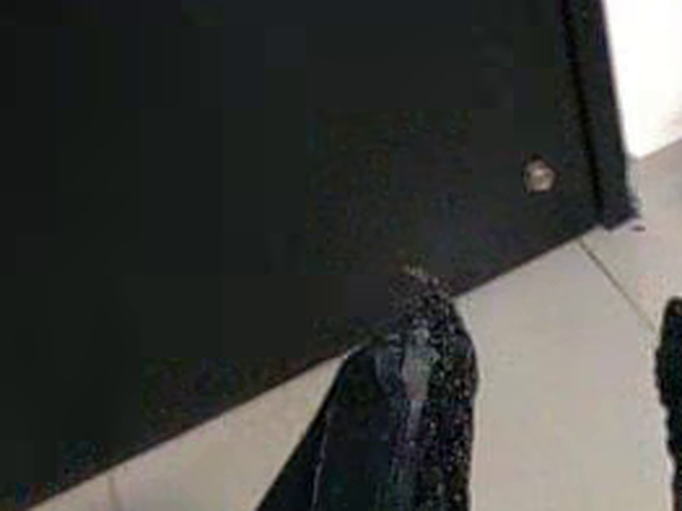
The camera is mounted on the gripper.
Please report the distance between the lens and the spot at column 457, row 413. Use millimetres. 98 mm
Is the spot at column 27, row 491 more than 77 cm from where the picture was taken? yes
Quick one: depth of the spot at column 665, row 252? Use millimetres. 1122 mm
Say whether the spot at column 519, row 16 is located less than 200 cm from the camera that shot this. yes
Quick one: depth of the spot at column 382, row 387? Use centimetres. 9.1 cm
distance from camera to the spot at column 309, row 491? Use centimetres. 8.2 cm
